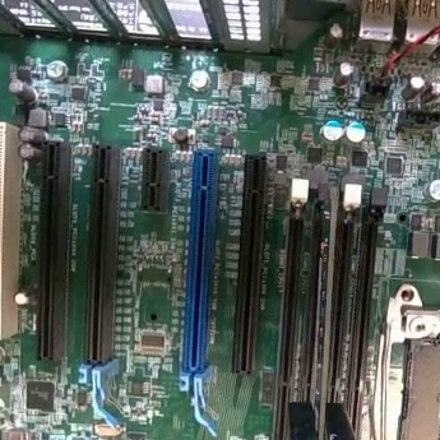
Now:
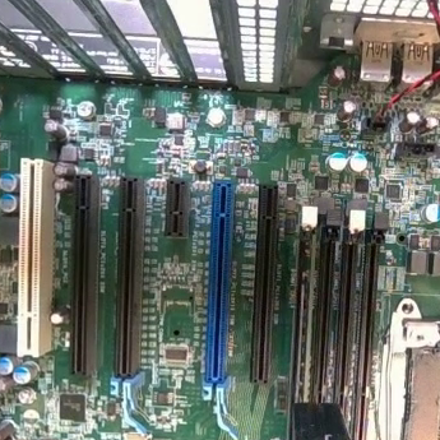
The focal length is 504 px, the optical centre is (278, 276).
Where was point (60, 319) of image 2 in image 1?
[25, 299]
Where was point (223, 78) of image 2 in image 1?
[208, 36]
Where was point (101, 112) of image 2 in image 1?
[74, 73]
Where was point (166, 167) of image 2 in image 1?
[144, 135]
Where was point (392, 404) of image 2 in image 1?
[388, 400]
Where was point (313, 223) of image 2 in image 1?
[303, 198]
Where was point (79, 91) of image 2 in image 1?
[50, 49]
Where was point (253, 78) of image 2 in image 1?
[238, 35]
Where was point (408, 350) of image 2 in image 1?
[407, 341]
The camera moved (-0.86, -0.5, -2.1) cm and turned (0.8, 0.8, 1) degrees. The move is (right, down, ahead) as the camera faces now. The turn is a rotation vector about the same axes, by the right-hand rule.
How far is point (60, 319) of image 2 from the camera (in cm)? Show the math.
Same point in image 1: (25, 299)
Lens distortion: small
Corrected for the turn = (25, 299) rotated by (-0.8, -0.8, -1) degrees = (16, 311)
Parallax in x = 16 − 60 = -44 px
Pixels from centre = 16 − 278 = -262 px
Depth = (focal length × move right − pixels from centre × move ahead) ÷ parallax = (504 × (-0.86) − (-262) × (-2.1)) ÷ (-44) = (-433.44 − 550.2) ÷ (-44) = -983.64 ÷ (-44) = 22.4 cm
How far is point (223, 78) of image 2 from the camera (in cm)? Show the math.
Same point in image 1: (208, 36)
Lens distortion: small
Corrected for the turn = (208, 36) rotated by (-0.8, -0.8, -1) degrees = (197, 45)
Parallax in y = 45 − 78 = -33 px
Pixels from centre = 45 − 276 = -231 px
Depth = (focal length × move down − pixels from centre × move ahead) ÷ parallax = (504 × (-0.5) − (-231) × (-2.1)) ÷ (-33) = (-252 − 485.1) ÷ (-33) = -737.1 ÷ (-33) = 22.3 cm
